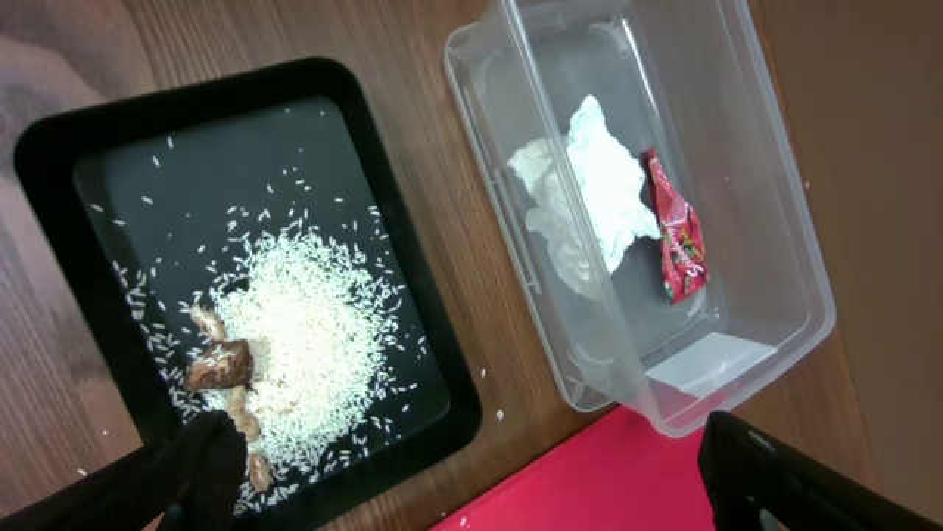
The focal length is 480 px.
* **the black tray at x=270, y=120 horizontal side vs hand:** Left
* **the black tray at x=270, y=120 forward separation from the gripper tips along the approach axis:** 260 mm
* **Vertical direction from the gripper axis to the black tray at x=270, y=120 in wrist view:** Up
